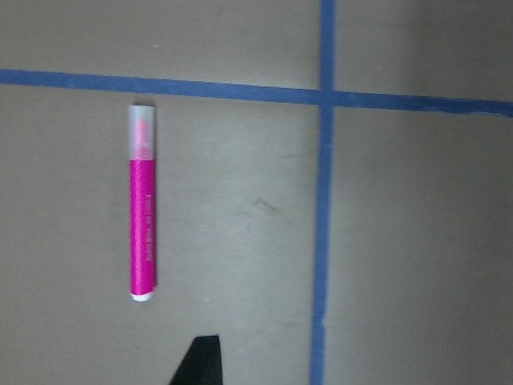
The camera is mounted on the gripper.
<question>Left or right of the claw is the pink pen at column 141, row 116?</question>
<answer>Left!</answer>
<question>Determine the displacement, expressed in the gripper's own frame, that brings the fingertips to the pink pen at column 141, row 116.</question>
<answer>Left by 14.0 cm, up by 7.1 cm, forward by 18.0 cm</answer>
